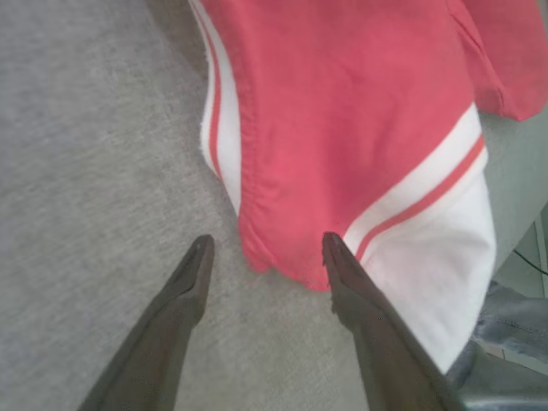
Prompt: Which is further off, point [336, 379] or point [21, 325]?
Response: point [336, 379]

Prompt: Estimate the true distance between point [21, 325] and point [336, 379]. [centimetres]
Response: 15.1 centimetres

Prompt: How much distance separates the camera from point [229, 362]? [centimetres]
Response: 11.6 centimetres

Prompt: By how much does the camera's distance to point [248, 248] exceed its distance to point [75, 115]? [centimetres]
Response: 2.6 centimetres

